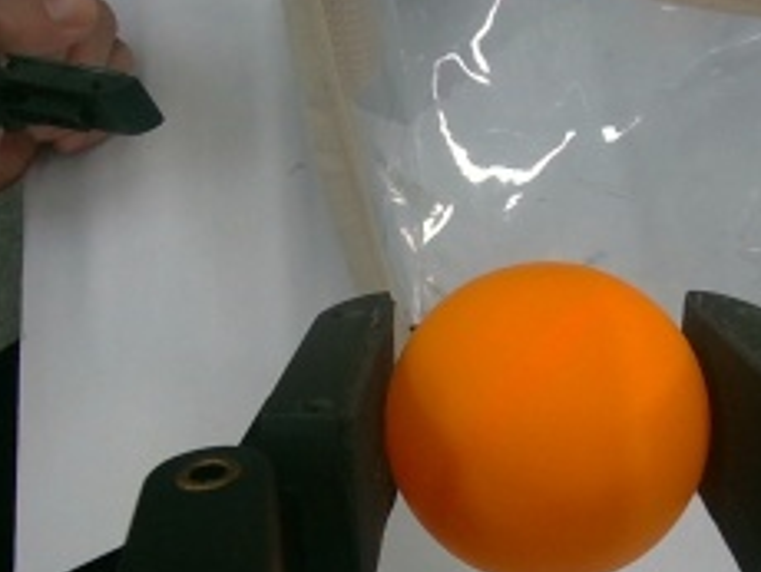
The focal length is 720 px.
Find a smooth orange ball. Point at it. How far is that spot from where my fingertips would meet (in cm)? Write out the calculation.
Where the fingertips would meet: pixel (545, 408), depth: about 11.2 cm
Smooth orange ball: pixel (544, 391), depth: about 8.7 cm
Ahead = object depth - fingertip depth = 8.7 - 11.2 = -2.5 cm
Right of the fingertips: about -0.2 cm
Down from the fingertips: about -0.3 cm
Distance = sqrt(ahead^2 + right^2 + down^2) = sqrt((-2.5)^2 + (-0.2)^2 + (-0.3)^2) = 2.5 cm
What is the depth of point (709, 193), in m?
0.304
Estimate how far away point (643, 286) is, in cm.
29.4
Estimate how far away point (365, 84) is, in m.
0.148
